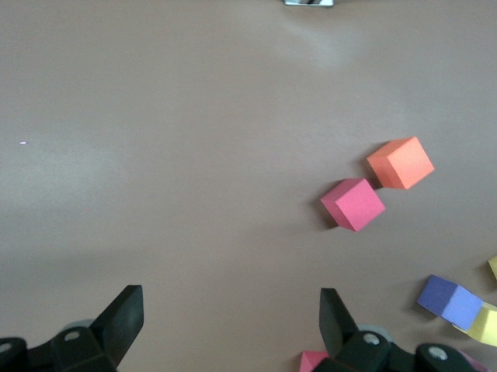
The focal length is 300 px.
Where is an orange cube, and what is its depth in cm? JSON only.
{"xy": [400, 163], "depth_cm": 46.7}
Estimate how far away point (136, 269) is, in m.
0.47
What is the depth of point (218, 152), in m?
0.48
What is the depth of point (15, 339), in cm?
10.1
